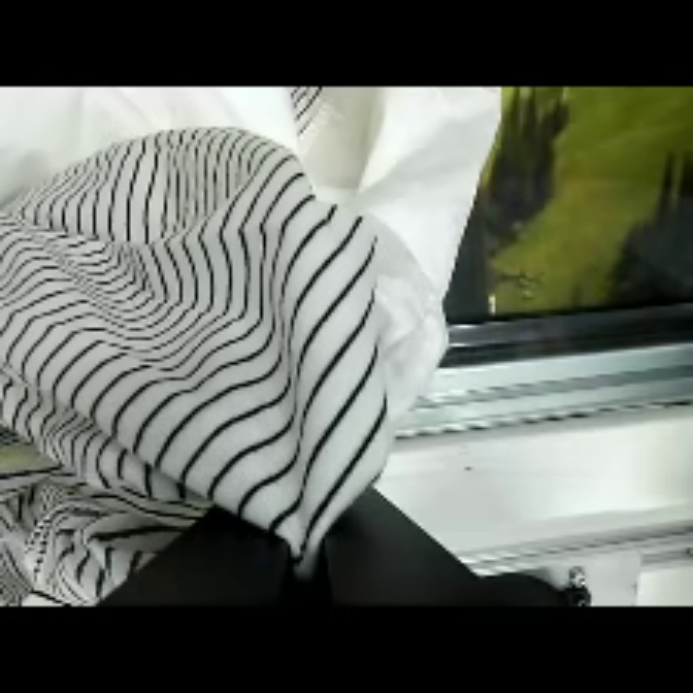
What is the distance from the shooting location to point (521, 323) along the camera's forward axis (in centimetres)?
41.6

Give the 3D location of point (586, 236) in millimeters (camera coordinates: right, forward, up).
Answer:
(163, 407, 83)

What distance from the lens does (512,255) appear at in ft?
1.33

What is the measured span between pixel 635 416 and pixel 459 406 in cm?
11.1

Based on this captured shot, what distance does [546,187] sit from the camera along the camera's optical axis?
39.5cm

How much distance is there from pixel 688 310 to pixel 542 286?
9.0cm

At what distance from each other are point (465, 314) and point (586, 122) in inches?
4.71

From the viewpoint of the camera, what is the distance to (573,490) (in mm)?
443

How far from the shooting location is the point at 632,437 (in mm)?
437

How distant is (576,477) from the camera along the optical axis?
0.44 meters

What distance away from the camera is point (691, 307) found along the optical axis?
42.1 cm

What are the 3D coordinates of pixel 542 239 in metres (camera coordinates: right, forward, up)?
(0.138, 0.404, 0.080)

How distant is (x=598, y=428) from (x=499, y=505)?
76 millimetres

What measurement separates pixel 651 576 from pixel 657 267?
197 mm

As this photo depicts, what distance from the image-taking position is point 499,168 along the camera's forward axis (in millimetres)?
387

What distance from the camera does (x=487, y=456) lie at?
0.43 metres

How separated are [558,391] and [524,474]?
0.06m

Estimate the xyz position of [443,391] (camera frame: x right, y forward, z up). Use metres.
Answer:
(0.085, 0.419, -0.006)
